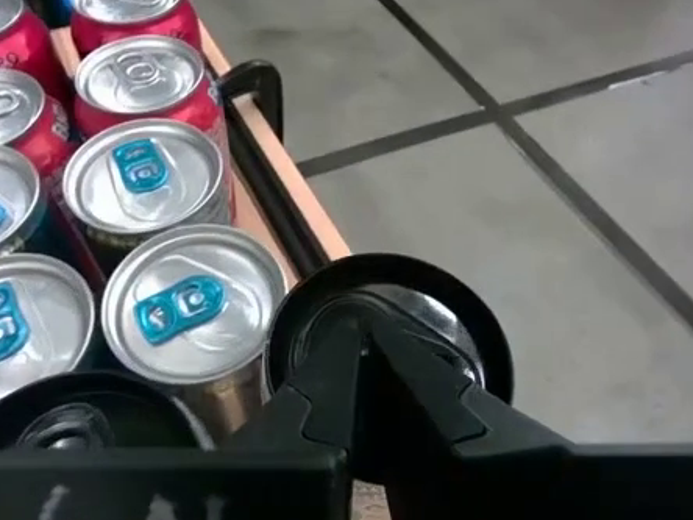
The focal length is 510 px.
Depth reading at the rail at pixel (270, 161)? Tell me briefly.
The scene depth at the rail at pixel (270, 161) is 0.40m.
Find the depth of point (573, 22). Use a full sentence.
Judging by eye, point (573, 22) is 2.14m from the camera.
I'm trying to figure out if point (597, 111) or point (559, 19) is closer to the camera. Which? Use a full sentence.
Of the two, point (597, 111) and point (559, 19), the one nearest the camera is point (597, 111).
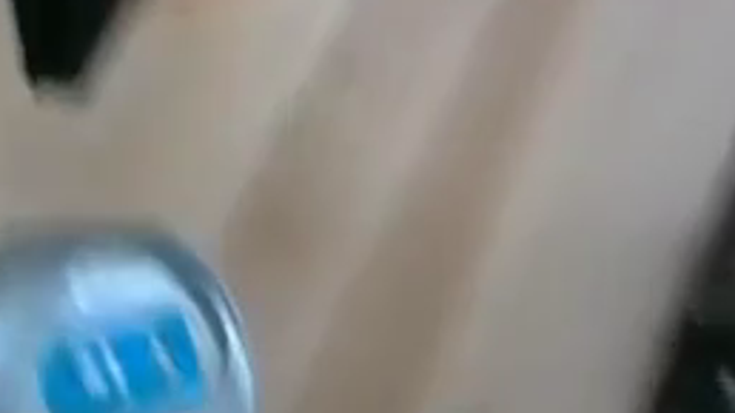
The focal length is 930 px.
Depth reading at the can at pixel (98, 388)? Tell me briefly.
The scene depth at the can at pixel (98, 388) is 0.14m.
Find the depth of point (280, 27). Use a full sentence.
Judging by eye, point (280, 27) is 0.32m from the camera.
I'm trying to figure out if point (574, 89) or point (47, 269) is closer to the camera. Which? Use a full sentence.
Of the two, point (574, 89) and point (47, 269), the one nearest the camera is point (47, 269).
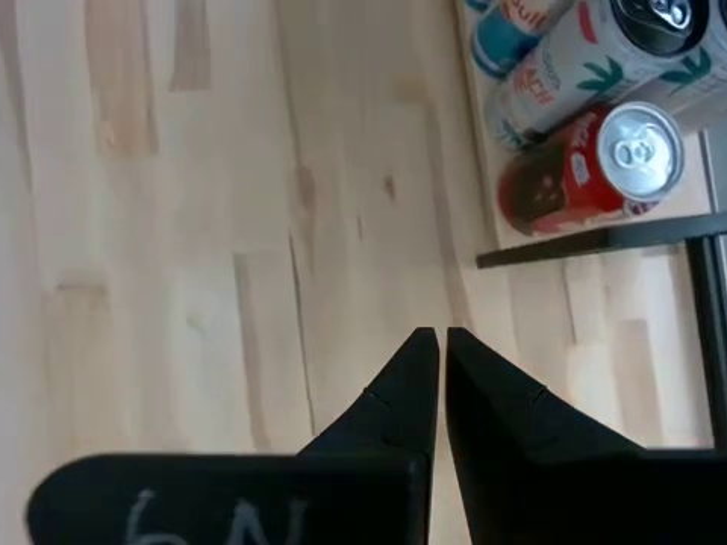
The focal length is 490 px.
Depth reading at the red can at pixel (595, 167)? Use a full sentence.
The scene depth at the red can at pixel (595, 167) is 0.25m.
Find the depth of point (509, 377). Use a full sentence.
Judging by eye, point (509, 377) is 0.08m from the camera.
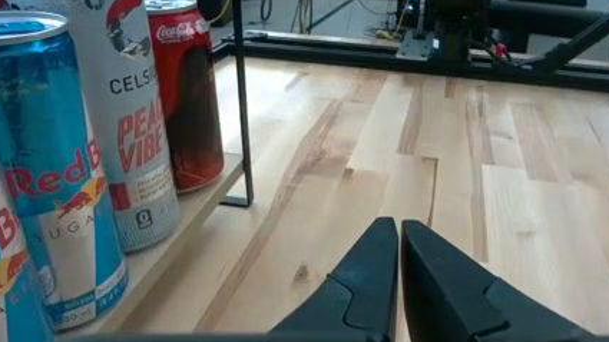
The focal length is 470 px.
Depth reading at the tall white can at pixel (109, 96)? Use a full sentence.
The scene depth at the tall white can at pixel (109, 96) is 0.23m.
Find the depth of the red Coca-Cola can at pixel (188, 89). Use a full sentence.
Judging by eye, the red Coca-Cola can at pixel (188, 89) is 0.29m from the camera.
